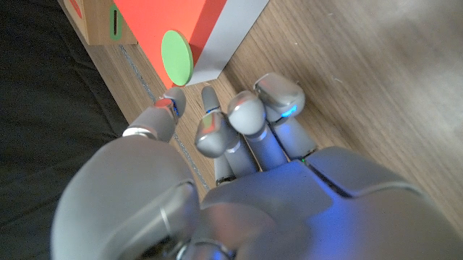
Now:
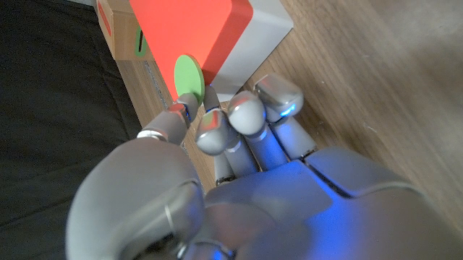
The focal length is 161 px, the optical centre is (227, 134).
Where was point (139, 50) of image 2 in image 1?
[115, 33]
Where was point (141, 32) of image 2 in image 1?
[115, 10]
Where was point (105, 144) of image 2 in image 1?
[89, 139]
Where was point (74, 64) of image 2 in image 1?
[39, 57]
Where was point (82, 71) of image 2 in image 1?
[50, 64]
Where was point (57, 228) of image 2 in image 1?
[50, 227]
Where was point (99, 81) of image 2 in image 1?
[72, 74]
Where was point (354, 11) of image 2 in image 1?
out of view
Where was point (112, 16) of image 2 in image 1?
out of view
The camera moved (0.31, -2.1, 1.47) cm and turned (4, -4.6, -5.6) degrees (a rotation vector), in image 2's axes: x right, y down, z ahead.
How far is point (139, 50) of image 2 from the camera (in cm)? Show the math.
Match in image 1: (115, 33)
Lens distortion: small, but non-square pixels can throw off triangulation
Depth: about 32.4 cm
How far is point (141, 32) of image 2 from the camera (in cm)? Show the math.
Match in image 1: (115, 10)
Lens distortion: small, but non-square pixels can throw off triangulation
Depth: about 29.7 cm
